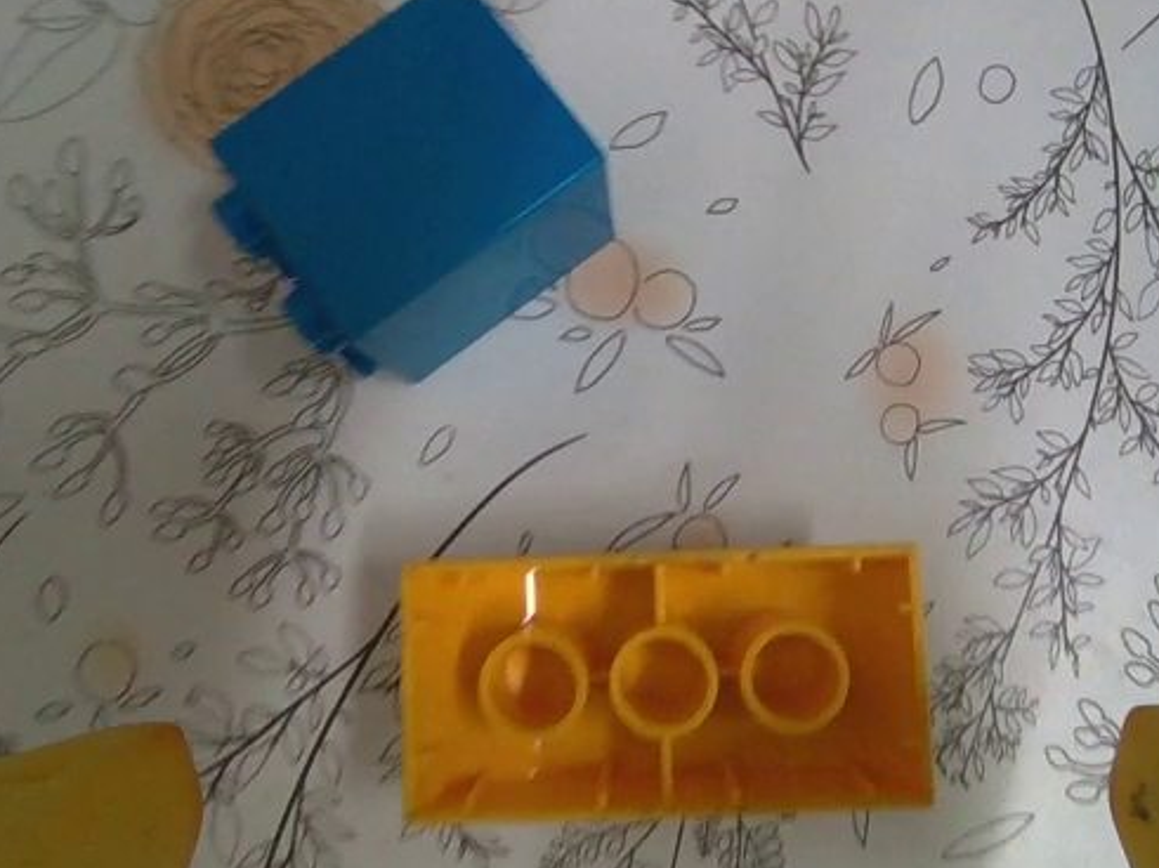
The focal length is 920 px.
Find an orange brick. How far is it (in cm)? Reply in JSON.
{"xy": [657, 675], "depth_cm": 11.8}
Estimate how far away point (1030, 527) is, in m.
0.135
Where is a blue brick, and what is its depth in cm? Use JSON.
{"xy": [411, 173], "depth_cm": 11.0}
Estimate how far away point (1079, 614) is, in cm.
13.3
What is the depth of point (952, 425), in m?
0.137
